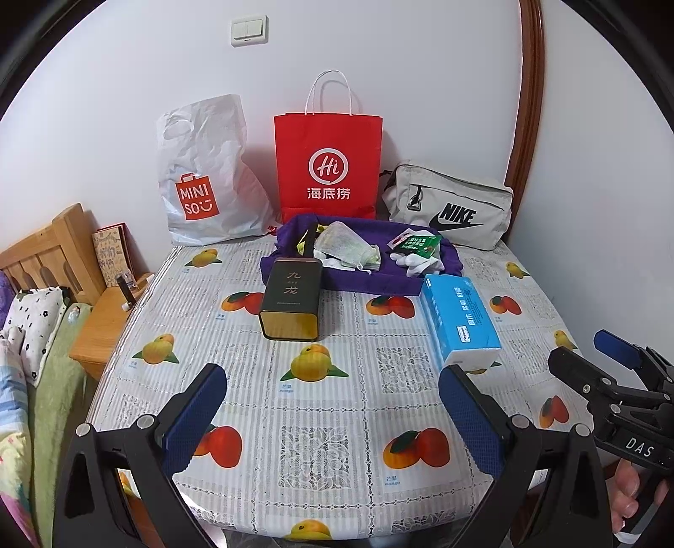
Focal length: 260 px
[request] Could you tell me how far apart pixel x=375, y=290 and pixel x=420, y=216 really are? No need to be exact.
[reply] 10 in
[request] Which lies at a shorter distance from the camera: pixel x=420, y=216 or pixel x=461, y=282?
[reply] pixel x=461, y=282
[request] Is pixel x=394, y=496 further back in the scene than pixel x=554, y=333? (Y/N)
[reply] N
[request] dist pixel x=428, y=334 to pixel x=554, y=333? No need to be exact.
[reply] 12 in
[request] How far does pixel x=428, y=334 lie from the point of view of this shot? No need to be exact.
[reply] 15 in
